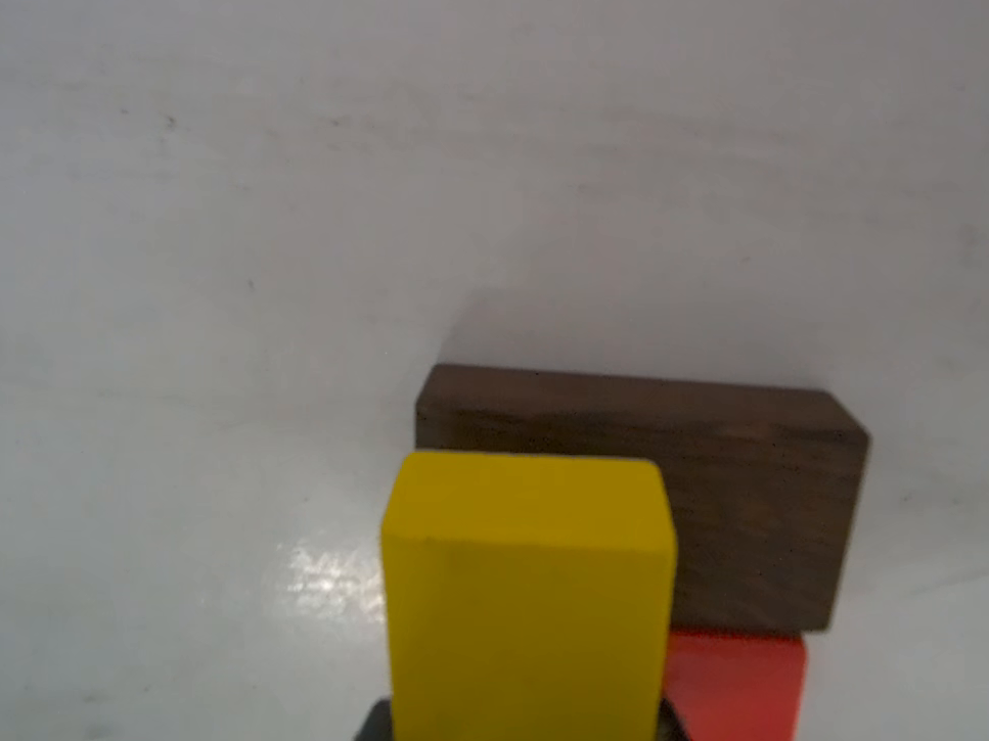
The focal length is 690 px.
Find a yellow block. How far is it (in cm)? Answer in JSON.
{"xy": [529, 547], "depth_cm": 6.9}
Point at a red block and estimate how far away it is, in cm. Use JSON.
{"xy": [733, 679], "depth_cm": 10.1}
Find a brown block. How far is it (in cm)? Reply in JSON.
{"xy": [760, 453], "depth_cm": 9.0}
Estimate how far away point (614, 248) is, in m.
0.10
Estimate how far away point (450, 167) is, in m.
0.10
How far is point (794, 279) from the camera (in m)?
0.10
